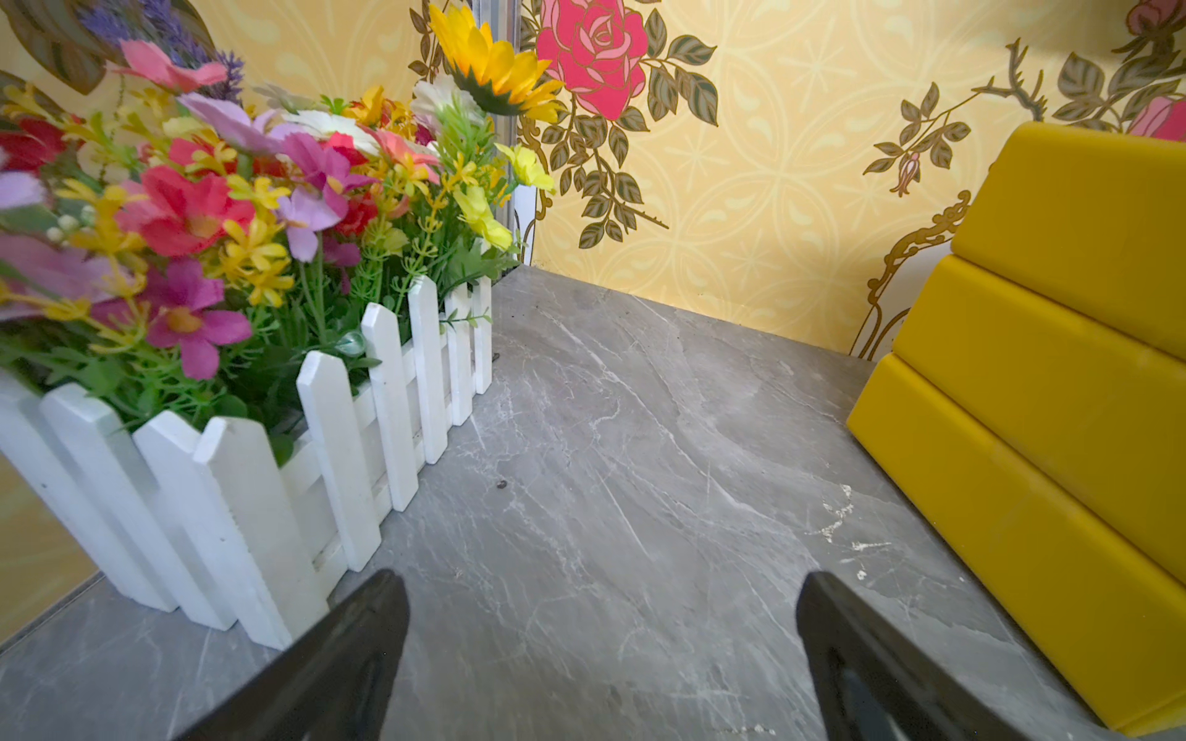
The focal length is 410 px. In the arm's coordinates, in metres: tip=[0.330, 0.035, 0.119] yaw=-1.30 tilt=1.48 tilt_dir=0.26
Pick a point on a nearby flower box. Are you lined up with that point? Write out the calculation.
Nearby flower box: at (321, 448)
Spot straight below the gripper: below the image
Offset right in the image ≈ -0.105 m
Offset up in the image ≈ 0.069 m
Image right, in the arm's axes = (cos(yaw), sin(yaw)) = (cos(-1.30), sin(-1.30)) = (0.267, -0.964)
Image up, in the arm's axes = (-sin(yaw), cos(yaw)) = (0.964, 0.267)
Move = offset right × image right + offset up × image up = -0.105 × (0.267, -0.964) + 0.069 × (0.964, 0.267) = (0.038, 0.120) m
New position = tip + move = (0.330, 0.035) + (0.038, 0.120) = (0.368, 0.155) m
Distance to move = √(0.038² + 0.120²) = 0.126 m
Lined up (within 0.02 m)? 0.126 ≥ 0.02, so no
